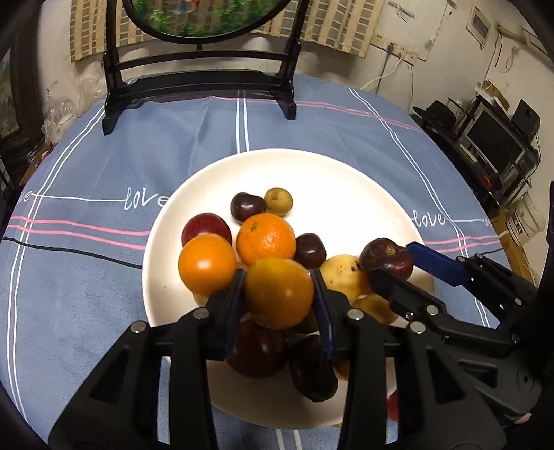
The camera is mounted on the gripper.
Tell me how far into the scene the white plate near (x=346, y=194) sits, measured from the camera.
229 mm
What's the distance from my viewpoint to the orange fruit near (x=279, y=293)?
92 mm
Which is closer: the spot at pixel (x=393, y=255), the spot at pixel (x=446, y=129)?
the spot at pixel (x=393, y=255)
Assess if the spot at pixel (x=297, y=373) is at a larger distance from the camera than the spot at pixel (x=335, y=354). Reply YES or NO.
YES
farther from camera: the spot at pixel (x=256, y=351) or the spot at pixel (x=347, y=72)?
the spot at pixel (x=347, y=72)
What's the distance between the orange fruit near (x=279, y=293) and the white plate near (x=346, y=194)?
169 mm
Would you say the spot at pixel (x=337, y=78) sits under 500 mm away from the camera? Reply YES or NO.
NO
